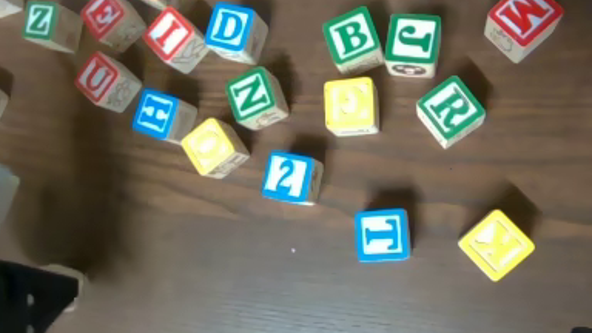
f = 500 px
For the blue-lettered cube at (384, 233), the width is 0.03 m.
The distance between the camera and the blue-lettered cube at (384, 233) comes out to 0.30 m.
